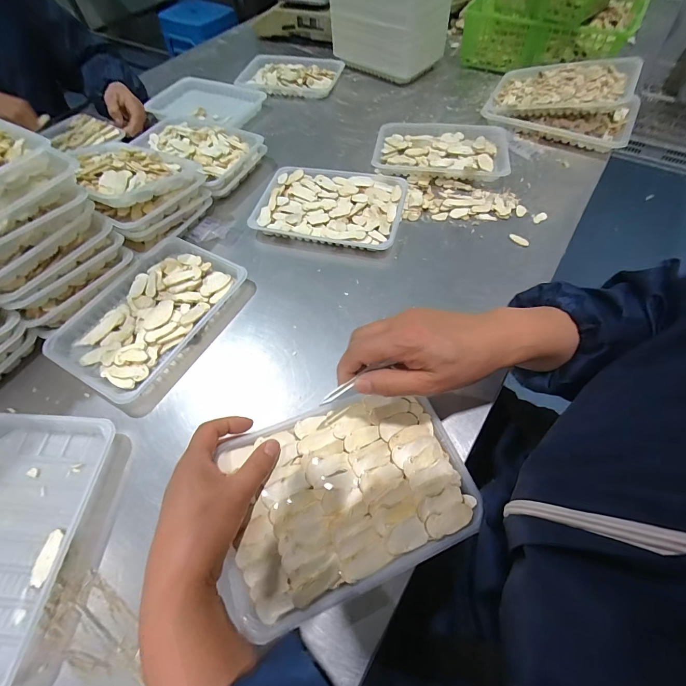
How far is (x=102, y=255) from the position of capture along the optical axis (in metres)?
0.458

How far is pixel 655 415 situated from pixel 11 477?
1.901ft

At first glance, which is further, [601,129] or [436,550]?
[601,129]

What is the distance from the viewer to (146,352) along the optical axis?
0.428m

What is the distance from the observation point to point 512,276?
0.486m

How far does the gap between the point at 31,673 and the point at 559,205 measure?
0.843 meters

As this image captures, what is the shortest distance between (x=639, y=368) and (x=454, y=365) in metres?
0.118

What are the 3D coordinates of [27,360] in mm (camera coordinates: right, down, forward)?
(-422, 23, 449)

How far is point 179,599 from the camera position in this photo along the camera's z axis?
209mm

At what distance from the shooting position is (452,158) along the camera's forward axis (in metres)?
0.600

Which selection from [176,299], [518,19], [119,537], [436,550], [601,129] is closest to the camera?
[436,550]

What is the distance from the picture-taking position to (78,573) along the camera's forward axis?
0.322m

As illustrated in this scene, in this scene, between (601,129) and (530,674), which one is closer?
(530,674)

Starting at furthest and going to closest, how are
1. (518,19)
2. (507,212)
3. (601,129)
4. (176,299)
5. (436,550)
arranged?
(518,19), (601,129), (507,212), (176,299), (436,550)

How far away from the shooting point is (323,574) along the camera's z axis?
0.932 ft

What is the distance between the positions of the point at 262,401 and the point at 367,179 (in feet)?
1.343

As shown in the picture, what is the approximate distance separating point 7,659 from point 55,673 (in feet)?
0.147

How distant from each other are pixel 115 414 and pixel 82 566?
0.152 m

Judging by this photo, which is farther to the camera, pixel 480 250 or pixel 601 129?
pixel 601 129

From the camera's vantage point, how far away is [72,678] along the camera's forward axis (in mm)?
283

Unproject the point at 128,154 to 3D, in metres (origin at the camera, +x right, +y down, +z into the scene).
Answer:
(-0.349, -0.306, 0.546)

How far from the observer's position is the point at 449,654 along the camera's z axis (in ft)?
1.007

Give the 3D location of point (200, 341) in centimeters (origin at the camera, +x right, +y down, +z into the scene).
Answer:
(-19.3, -0.2, 45.3)
